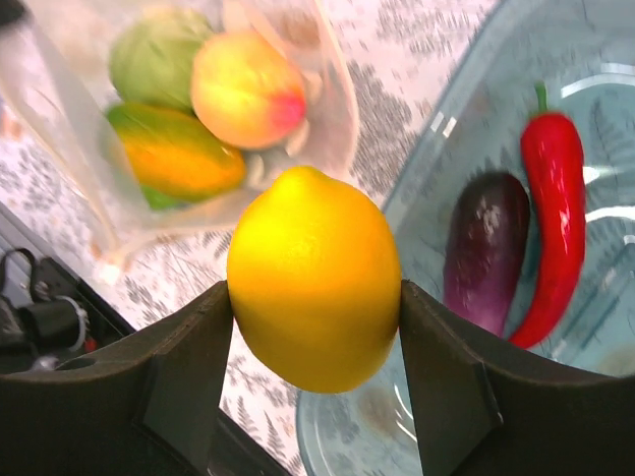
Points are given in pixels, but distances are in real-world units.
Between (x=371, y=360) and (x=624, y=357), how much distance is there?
0.206 meters

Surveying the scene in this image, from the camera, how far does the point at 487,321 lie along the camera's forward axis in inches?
9.47

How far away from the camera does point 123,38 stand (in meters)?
0.298

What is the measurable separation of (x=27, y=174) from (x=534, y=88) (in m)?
0.585

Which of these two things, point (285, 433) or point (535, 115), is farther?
point (285, 433)

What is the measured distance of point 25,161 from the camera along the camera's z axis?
0.523 m

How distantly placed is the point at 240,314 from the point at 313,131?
229mm

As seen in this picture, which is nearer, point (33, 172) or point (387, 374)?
point (387, 374)

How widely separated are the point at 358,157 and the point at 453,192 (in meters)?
0.077

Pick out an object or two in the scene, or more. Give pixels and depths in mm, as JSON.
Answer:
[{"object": "green cabbage", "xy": [159, 55], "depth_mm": 290}, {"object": "red chilli", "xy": [552, 205], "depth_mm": 223}, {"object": "yellow lemon", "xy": [312, 278], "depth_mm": 117}, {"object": "orange mango", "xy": [179, 156], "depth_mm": 282}]

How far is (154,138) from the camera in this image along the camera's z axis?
275mm

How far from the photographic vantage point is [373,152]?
30.6 cm

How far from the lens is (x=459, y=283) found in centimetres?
24.5

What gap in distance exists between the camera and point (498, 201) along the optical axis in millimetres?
233

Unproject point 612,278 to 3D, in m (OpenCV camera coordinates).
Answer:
(0.181, 0.025, 0.241)

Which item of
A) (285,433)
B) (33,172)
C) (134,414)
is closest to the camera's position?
(134,414)

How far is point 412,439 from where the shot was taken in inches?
12.04

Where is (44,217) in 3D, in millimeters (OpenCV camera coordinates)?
(-351, -27, 512)
